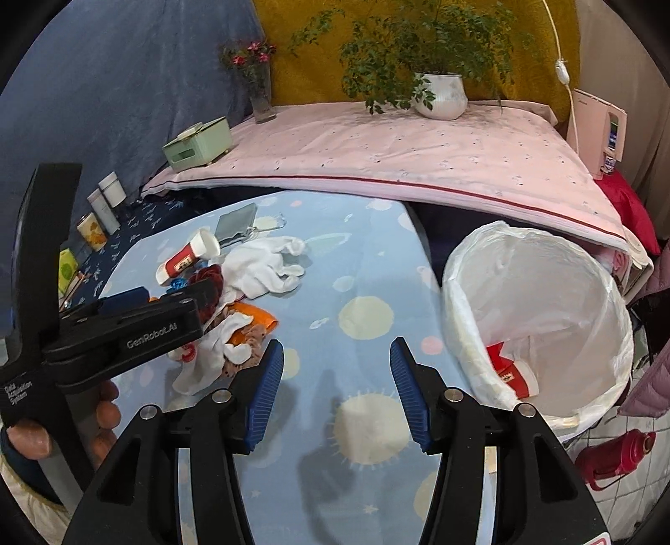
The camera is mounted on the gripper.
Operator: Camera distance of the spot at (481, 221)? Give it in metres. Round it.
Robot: 0.38 m
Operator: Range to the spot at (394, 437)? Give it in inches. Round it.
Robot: 7 in
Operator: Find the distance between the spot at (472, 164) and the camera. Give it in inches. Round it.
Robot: 14 in
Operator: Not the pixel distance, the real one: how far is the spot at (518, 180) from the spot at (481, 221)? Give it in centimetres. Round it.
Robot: 10 cm
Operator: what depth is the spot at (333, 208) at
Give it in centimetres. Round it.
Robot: 39 cm
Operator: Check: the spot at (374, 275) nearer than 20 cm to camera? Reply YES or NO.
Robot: NO
